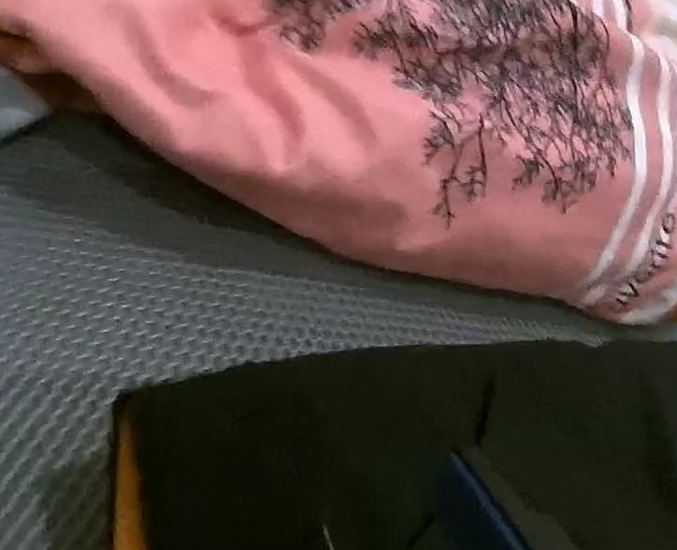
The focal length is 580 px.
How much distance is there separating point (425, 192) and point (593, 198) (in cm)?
8.7

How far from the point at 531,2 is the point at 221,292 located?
0.583ft

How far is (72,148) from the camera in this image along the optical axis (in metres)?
0.221

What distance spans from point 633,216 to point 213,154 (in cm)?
20.0

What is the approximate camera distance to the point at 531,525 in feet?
0.293

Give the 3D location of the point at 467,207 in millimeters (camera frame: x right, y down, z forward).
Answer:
(51, -26, 224)

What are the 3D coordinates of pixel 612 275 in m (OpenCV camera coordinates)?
(0.143, 0.000, 0.277)

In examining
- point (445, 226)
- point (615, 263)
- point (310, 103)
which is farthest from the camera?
point (615, 263)

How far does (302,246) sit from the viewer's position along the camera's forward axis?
0.247 m

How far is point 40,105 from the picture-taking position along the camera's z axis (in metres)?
0.203

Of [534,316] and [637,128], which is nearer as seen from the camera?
[637,128]

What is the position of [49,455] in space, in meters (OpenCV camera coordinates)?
(-0.080, 0.052, 0.145)

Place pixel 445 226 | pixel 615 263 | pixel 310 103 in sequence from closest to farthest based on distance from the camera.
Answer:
pixel 310 103, pixel 445 226, pixel 615 263

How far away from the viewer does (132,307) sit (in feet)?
0.620

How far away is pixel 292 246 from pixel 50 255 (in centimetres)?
10.0

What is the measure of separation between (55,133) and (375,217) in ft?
0.457

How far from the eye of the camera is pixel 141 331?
18.5 cm

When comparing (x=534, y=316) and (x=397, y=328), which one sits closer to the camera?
(x=397, y=328)

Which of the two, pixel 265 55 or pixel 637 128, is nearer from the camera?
pixel 265 55

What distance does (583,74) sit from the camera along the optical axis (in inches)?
9.40

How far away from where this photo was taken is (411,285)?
0.870ft

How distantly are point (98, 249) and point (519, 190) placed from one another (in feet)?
0.543

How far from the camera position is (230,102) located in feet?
0.608
